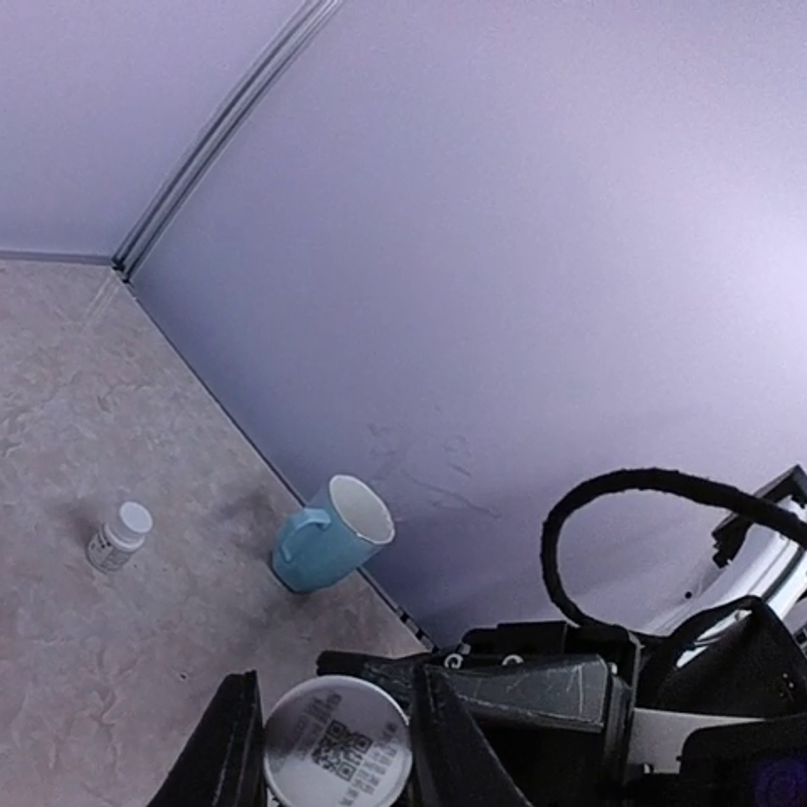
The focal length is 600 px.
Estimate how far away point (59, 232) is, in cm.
72.0
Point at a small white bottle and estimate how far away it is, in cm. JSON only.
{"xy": [116, 538], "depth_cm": 42.6}
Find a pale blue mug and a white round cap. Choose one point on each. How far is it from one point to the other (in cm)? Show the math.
Pale blue mug: pixel (345, 525), depth ~ 52.1 cm
White round cap: pixel (337, 735), depth ~ 8.5 cm
Gap in the image plane ~ 5.7 cm
Depth gap = 52.1 - 8.5 = 43.6 cm
Total distance = sqrt(gap in the image plane**2 + depth gap**2) = sqrt(5.7**2 + 43.6**2) = 44.0 cm
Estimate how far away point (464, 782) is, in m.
0.061
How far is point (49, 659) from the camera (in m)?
0.354
